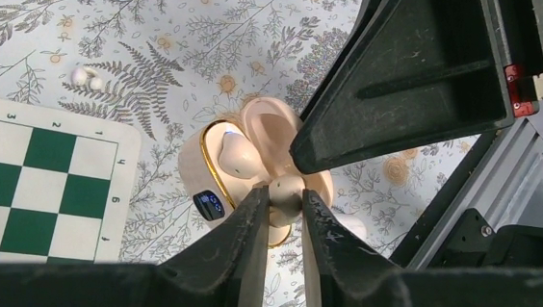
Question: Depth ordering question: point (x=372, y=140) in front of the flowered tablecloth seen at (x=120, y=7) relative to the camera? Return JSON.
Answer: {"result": true}

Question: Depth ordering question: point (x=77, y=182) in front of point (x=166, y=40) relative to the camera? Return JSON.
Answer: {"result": true}

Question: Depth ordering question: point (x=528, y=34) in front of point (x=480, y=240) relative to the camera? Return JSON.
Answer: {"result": true}

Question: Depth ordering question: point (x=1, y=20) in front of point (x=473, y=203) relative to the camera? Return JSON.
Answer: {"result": true}

